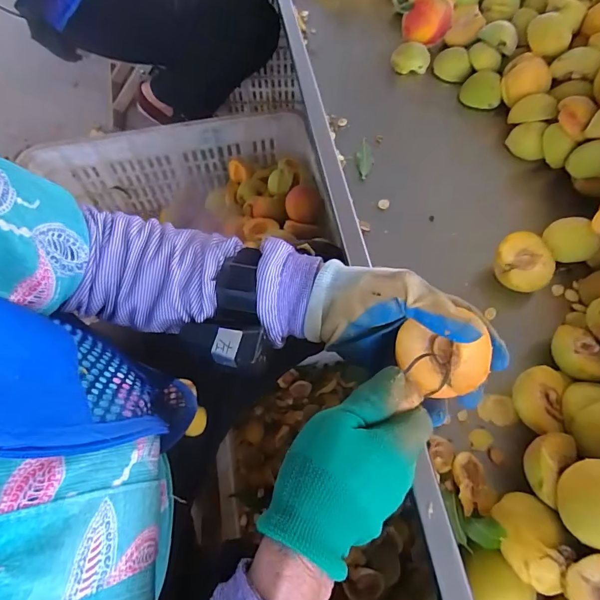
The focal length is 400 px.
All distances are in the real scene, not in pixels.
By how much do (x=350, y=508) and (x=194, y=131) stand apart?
0.710 m

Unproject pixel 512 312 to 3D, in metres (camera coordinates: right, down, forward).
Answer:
(0.233, 0.014, 0.437)

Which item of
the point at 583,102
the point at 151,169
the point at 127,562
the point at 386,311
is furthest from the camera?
the point at 151,169

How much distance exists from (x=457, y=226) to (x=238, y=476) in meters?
0.464

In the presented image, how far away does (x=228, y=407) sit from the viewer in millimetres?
542

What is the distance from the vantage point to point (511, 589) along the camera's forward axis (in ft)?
0.940

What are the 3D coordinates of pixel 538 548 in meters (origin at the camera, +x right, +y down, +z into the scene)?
(0.171, 0.178, 0.287)

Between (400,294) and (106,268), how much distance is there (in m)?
0.218

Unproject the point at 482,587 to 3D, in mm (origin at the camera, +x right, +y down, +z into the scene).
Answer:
(134, 211, 293)

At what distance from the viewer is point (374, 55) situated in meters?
0.634

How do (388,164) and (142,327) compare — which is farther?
(388,164)

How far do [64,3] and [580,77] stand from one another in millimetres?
949

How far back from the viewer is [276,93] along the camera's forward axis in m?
1.036

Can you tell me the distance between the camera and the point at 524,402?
13.61 inches

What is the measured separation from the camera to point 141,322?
0.326 m

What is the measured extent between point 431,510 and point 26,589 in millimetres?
248

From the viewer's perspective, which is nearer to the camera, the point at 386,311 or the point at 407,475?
the point at 407,475

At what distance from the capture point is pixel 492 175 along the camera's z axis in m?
0.564

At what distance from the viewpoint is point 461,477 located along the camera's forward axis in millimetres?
331

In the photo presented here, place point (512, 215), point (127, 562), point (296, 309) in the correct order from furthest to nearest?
point (512, 215)
point (296, 309)
point (127, 562)

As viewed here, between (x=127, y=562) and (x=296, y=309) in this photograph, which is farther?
(x=296, y=309)

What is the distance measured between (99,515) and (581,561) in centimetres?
30.9

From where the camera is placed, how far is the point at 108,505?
213mm
